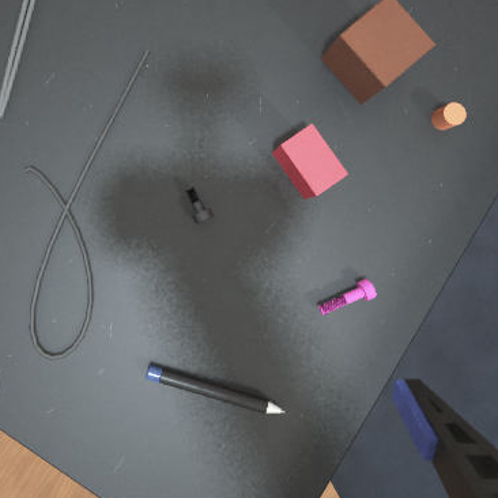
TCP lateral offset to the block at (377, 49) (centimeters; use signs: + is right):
12.5
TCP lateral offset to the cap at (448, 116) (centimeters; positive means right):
19.0
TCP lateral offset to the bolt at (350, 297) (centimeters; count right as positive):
11.2
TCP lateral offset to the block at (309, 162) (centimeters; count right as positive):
7.7
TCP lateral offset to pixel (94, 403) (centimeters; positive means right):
-8.2
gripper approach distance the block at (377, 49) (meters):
0.259
